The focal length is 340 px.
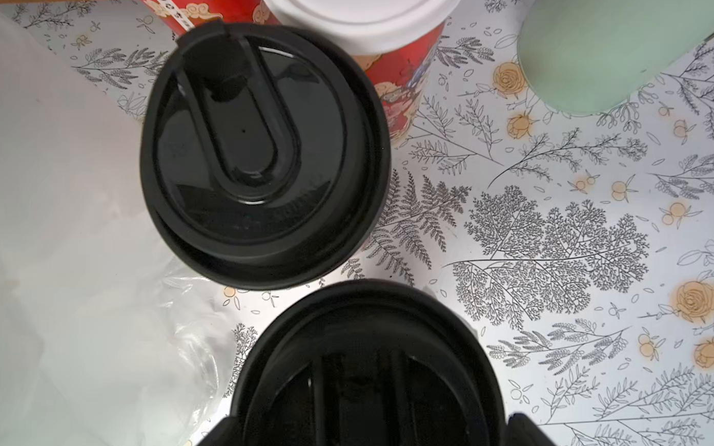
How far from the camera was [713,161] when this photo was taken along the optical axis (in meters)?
0.271

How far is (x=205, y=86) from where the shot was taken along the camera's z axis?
0.115m

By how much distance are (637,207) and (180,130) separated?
325 mm

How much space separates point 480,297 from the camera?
27.4 cm

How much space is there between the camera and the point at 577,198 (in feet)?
0.907

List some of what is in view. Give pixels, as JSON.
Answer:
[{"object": "black-lid cup", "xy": [351, 355]}]

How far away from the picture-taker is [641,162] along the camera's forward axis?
27.5cm

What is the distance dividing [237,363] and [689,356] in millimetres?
359

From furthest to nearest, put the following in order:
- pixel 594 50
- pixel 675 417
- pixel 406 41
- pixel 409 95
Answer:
pixel 675 417 > pixel 594 50 > pixel 409 95 > pixel 406 41

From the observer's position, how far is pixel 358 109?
116 millimetres

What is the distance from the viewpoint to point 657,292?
0.262 meters

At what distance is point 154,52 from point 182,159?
0.277 metres

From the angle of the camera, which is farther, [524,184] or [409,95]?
[524,184]

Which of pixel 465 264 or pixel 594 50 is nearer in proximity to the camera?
pixel 594 50

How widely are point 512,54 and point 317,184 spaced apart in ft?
0.880

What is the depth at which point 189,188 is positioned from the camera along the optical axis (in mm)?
113

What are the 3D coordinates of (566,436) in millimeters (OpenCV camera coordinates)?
(163, 155, 255)

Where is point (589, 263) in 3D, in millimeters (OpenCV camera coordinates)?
(188, 31, 270)
